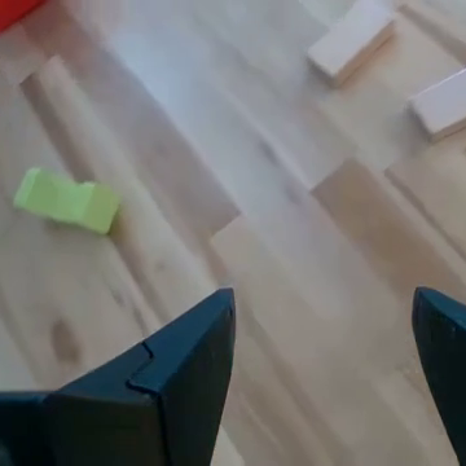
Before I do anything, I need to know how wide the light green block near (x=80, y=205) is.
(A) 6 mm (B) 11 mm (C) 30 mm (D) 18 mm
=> (C) 30 mm
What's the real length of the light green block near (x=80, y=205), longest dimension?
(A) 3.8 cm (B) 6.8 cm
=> (B) 6.8 cm
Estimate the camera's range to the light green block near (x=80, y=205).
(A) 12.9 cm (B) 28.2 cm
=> (B) 28.2 cm
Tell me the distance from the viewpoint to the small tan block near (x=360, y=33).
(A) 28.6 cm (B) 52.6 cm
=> (A) 28.6 cm
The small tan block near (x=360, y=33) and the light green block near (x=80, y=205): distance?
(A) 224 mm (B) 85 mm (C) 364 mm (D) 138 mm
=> (A) 224 mm
